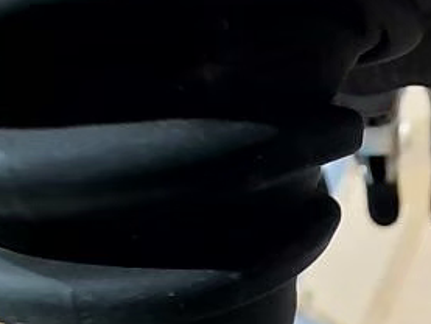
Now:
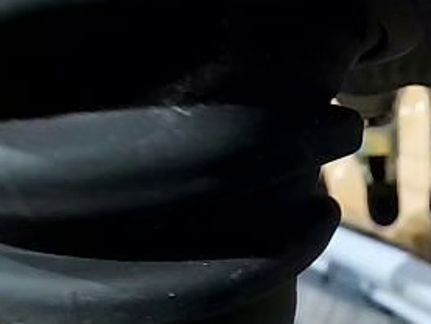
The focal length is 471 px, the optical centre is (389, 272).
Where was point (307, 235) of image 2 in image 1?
on the gripper
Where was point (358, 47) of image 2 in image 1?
on the gripper
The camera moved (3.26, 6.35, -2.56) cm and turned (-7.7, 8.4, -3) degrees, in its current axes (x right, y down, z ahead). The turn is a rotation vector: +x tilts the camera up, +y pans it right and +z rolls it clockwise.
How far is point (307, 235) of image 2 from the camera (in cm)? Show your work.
Match in image 1: it moves with the camera, so can't triangulate
Depth ≈ 6.6 cm
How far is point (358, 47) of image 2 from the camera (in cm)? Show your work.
Match in image 1: it moves with the camera, so can't triangulate
Depth ≈ 6.4 cm
